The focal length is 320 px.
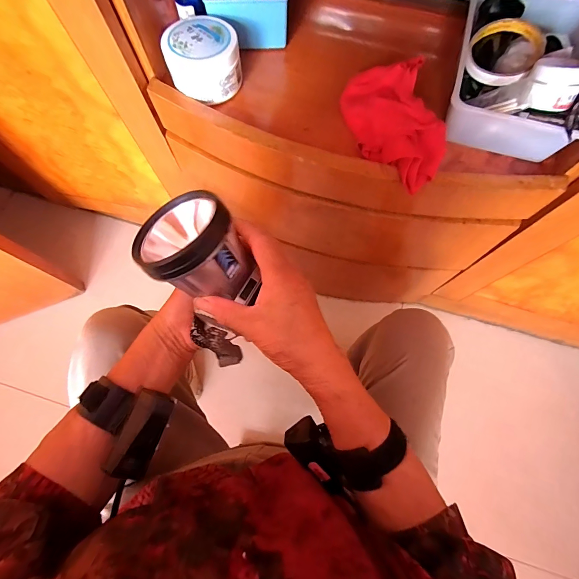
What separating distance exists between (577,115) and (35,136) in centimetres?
82.4

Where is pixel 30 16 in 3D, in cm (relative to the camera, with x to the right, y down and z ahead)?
(-29.3, -30.9, 36.7)

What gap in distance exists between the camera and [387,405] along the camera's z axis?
391mm

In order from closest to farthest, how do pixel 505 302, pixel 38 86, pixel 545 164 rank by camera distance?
1. pixel 545 164
2. pixel 38 86
3. pixel 505 302

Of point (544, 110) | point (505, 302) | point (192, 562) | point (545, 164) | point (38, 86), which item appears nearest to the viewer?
point (192, 562)

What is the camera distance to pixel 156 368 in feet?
1.053

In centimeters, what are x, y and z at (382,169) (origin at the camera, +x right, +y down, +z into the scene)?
(11.4, -14.8, 40.0)

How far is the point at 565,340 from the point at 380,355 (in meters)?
0.614

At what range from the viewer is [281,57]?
0.485m

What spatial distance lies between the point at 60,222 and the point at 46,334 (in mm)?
367

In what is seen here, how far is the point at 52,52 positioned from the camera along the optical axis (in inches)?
16.30

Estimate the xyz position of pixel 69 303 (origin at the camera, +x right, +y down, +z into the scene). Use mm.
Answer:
(-615, 38, 907)

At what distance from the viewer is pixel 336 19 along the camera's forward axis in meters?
0.496

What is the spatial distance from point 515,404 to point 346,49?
952 mm

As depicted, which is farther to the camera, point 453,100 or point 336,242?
point 336,242

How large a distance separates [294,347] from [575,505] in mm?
890

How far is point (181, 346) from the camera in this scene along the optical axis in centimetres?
33.3

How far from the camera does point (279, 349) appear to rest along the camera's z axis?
24.9 cm

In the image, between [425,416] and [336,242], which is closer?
[425,416]

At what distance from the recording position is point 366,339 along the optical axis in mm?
483

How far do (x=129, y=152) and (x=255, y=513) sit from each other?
589 mm

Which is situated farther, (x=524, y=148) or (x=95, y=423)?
(x=524, y=148)

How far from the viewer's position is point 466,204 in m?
0.428
